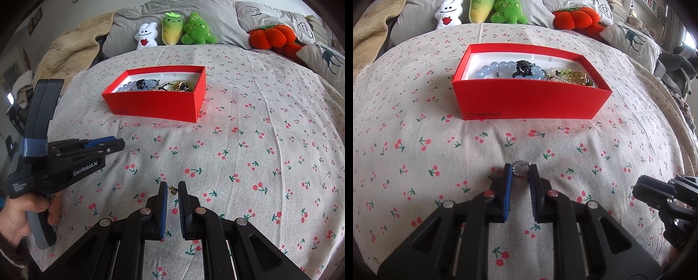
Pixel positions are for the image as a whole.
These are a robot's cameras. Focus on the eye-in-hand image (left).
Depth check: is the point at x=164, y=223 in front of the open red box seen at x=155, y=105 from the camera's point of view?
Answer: Yes
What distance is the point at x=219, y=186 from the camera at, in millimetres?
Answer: Approximately 131 millimetres
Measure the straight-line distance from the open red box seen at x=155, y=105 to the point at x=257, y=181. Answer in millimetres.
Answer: Approximately 176 millimetres
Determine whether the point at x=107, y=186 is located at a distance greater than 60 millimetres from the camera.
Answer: Yes
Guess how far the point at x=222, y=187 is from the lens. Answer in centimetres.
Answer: Approximately 13 centimetres
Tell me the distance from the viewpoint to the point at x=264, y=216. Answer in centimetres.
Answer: Approximately 10 centimetres
